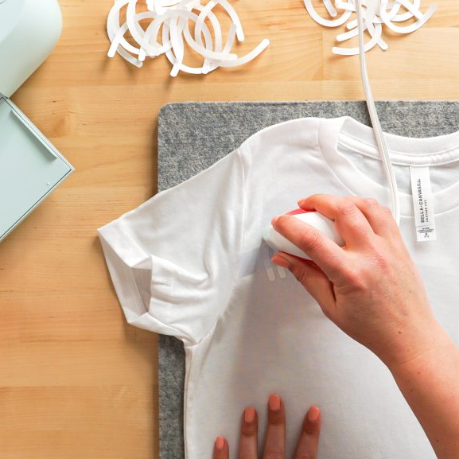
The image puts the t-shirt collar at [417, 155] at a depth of 26.0 inches.
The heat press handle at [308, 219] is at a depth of 22.6 inches.
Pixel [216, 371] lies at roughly 25.9 inches from the camera.
